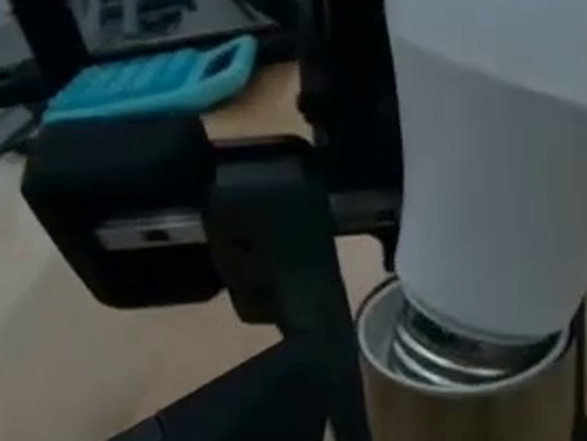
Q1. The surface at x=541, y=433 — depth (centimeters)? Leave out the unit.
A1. 11.5

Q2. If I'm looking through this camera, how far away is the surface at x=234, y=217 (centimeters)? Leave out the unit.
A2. 16.8

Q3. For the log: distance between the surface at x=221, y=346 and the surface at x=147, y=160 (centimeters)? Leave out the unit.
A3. 12.0

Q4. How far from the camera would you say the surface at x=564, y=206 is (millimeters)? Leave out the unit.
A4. 92

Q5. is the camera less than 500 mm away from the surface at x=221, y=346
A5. yes

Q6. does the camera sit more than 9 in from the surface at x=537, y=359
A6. no

